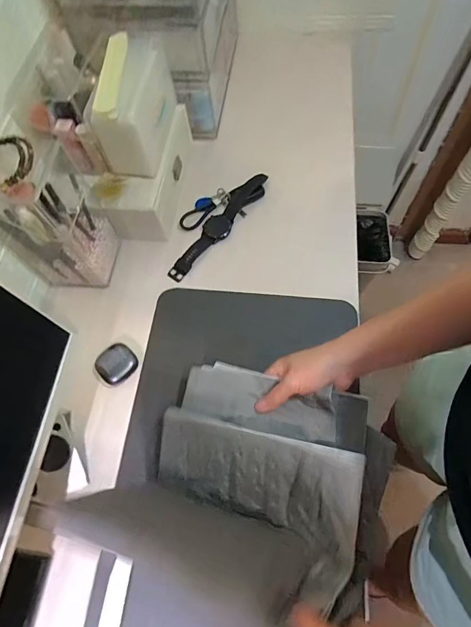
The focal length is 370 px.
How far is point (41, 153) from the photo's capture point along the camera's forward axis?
1.675ft

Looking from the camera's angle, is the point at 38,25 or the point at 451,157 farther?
the point at 451,157

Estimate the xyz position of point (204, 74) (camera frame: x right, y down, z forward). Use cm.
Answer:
(-4.9, -38.4, 58.3)

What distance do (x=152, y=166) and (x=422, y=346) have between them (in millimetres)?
443

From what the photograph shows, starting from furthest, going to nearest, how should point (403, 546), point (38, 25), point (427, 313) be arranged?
point (403, 546)
point (38, 25)
point (427, 313)

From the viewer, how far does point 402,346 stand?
39.6 cm

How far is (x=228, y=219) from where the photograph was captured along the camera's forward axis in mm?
612

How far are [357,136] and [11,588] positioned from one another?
114.0cm

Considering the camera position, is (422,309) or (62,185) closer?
(422,309)

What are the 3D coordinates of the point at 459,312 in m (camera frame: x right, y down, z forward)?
(0.228, -0.002, 0.373)

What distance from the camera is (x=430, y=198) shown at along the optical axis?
3.994ft

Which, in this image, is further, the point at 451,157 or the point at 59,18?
the point at 451,157

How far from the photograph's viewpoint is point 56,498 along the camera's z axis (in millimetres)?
495

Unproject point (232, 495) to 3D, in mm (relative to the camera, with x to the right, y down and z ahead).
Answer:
(-3, 191, 405)

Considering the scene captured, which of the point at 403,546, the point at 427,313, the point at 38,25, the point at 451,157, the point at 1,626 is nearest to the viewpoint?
the point at 427,313

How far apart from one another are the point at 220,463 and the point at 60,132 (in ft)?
1.55

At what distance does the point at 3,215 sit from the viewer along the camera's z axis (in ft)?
1.47

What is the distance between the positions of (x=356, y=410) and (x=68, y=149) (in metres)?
0.51

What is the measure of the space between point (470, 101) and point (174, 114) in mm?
779

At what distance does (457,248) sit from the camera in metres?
1.40

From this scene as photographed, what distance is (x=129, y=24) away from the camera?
518 millimetres

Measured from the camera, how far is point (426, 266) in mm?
1372

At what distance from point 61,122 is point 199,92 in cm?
23.2
